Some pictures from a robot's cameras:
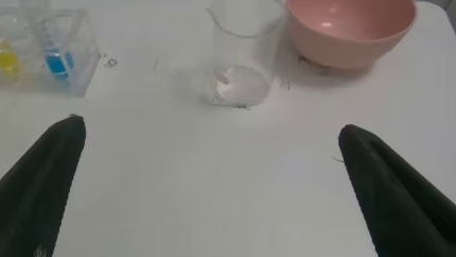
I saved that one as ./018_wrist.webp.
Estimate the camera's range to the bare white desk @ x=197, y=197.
approximately 13.7 inches
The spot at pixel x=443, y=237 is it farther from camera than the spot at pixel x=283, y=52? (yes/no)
no
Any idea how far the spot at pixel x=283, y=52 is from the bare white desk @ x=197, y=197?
approximately 9.7 inches
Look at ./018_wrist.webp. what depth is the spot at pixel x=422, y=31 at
approximately 20.8 inches
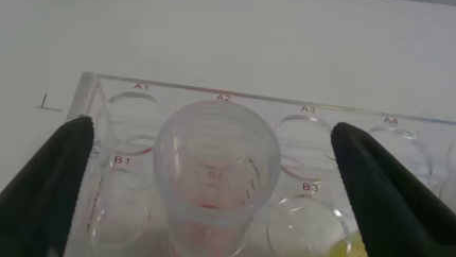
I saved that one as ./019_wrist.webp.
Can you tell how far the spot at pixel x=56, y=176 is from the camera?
approximately 3.4 inches
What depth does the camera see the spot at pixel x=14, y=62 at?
approximately 8.8 inches
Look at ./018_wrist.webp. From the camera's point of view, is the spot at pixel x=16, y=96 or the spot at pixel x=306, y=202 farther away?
the spot at pixel x=16, y=96
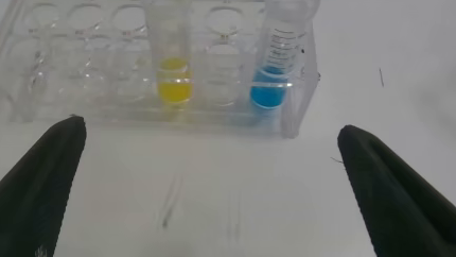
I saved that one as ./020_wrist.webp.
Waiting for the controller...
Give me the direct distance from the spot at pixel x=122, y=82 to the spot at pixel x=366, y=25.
approximately 9.8 inches
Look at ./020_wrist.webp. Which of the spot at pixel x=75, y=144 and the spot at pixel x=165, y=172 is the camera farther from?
the spot at pixel x=165, y=172
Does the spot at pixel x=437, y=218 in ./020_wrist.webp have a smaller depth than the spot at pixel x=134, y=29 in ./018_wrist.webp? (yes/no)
yes
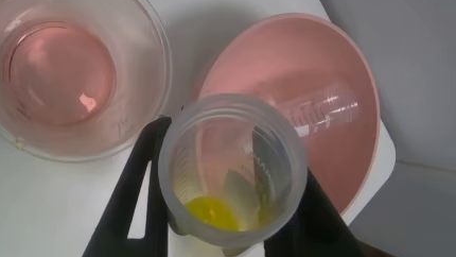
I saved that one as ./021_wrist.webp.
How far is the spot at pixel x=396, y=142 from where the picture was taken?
approximately 15.8 inches
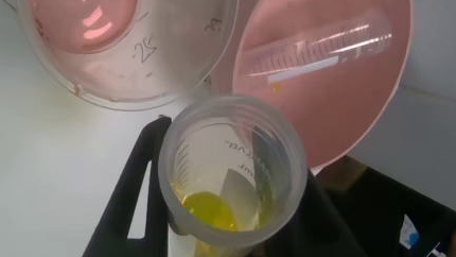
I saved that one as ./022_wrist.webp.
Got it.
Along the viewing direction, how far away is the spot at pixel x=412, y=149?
approximately 21.4 inches
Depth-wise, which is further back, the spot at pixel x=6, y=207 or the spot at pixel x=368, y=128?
the spot at pixel x=368, y=128
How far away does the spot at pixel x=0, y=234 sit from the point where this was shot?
approximately 8.6 inches
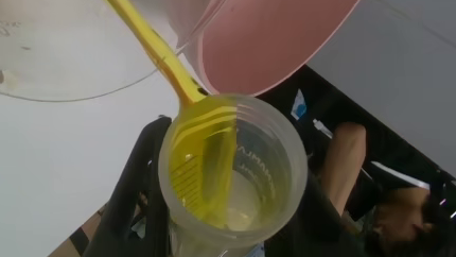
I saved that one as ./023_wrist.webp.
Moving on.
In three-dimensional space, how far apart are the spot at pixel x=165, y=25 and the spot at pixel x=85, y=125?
approximately 3.7 inches
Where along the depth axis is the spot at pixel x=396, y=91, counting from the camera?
approximately 19.9 inches
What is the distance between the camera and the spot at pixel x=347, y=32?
approximately 19.6 inches
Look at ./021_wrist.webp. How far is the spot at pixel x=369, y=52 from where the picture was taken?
approximately 13.1 inches
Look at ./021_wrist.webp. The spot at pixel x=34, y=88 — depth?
approximately 8.3 inches
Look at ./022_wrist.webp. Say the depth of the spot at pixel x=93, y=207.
approximately 10.0 inches
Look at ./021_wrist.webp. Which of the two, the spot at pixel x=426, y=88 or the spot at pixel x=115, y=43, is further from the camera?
the spot at pixel x=426, y=88
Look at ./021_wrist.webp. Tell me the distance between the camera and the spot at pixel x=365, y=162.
approximately 10.5 inches
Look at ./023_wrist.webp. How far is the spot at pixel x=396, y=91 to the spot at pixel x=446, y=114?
approximately 2.7 inches
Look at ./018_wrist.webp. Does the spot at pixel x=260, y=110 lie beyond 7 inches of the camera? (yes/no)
yes
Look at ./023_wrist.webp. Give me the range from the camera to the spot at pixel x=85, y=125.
approximately 9.8 inches
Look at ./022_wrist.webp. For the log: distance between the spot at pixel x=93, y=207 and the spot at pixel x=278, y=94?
approximately 6.9 inches
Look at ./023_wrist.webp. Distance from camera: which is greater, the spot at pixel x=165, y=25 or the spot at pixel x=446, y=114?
the spot at pixel x=446, y=114
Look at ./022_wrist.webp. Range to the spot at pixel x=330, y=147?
approximately 10.8 inches
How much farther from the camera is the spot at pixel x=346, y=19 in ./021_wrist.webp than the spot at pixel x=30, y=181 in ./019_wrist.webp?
9.4 inches
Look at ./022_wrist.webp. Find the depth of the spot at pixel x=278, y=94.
approximately 11.8 inches
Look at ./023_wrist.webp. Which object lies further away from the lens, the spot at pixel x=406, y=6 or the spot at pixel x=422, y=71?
the spot at pixel x=422, y=71
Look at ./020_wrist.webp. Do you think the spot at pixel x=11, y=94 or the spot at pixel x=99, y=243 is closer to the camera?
the spot at pixel x=99, y=243
